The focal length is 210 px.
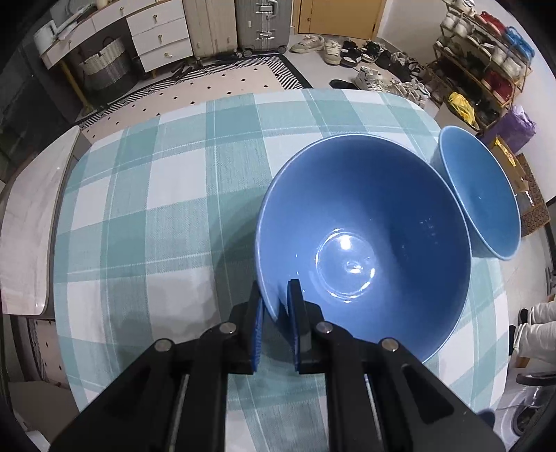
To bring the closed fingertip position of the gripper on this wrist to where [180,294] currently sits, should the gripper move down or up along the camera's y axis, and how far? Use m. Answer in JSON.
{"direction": "down", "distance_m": 0.027}

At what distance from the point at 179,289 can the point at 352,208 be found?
0.180 metres

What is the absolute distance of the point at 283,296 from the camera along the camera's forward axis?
121 millimetres

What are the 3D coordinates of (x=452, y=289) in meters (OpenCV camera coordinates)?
(0.140, 0.046, 0.121)

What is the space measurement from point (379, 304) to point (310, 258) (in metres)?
0.076

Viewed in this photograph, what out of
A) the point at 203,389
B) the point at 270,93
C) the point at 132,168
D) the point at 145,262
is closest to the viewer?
the point at 203,389

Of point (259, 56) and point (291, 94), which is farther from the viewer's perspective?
point (259, 56)

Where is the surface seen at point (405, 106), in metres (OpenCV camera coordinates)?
(0.246, -0.236, 0.299)

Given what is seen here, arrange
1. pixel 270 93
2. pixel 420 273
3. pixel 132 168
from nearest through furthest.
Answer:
pixel 420 273 < pixel 132 168 < pixel 270 93

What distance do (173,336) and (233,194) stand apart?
0.160 metres

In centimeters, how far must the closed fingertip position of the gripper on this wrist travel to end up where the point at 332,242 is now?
7.7

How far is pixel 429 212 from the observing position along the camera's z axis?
153mm

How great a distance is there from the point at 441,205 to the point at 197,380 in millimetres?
201

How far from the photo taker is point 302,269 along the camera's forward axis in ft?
0.526

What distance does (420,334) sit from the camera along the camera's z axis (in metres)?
0.119

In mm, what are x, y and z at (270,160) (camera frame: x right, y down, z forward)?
(-6, -83, 239)

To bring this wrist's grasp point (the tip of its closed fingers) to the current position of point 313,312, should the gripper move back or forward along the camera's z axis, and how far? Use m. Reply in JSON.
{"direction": "back", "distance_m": 0.039}

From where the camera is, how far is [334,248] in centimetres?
18.3

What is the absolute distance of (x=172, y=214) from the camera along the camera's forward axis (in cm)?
21.3

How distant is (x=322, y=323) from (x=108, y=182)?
0.314 meters

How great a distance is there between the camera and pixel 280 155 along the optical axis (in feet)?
0.793

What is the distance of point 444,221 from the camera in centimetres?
14.1

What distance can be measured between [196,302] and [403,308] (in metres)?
0.187

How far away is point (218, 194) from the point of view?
22.2 centimetres

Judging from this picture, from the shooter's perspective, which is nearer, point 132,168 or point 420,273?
point 420,273

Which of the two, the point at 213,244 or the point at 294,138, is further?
the point at 294,138

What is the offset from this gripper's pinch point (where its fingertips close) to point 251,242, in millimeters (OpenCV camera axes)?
(-24, -24, 76)
